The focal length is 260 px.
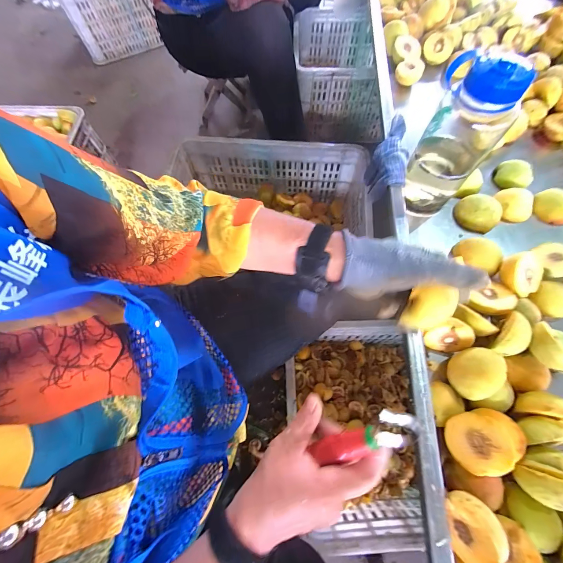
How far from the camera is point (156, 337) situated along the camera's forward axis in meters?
0.16

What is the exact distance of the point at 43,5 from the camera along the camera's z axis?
1500 mm

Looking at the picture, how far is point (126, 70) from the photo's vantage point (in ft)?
4.45

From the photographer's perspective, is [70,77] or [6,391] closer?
[6,391]

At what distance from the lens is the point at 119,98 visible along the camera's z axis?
1.35 m

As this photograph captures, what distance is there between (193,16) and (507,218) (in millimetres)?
916

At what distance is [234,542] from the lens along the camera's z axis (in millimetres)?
203

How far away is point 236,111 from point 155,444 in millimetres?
1208

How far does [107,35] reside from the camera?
123.9 centimetres

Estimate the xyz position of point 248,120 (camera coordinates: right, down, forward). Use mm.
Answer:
(-138, -681, 1114)

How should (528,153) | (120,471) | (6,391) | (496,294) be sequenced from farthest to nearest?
(528,153) > (496,294) > (120,471) > (6,391)

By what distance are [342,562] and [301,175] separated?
99.3 centimetres

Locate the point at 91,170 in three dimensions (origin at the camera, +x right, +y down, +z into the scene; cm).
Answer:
(-14.0, -8.2, 19.5)

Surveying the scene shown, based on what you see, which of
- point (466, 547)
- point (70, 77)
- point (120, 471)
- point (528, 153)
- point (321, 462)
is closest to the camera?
point (120, 471)

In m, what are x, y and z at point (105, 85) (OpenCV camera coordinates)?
(-0.932, -1.035, 1.395)

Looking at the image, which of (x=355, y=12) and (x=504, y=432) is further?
(x=355, y=12)

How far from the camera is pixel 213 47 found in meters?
0.77

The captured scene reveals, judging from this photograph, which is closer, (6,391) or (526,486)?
(6,391)

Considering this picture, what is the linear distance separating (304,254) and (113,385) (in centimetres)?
19.6

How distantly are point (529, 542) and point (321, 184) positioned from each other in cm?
81.0

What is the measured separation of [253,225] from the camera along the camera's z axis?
28.6 cm

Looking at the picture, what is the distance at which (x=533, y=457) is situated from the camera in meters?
0.29

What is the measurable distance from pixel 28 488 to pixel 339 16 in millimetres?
1375
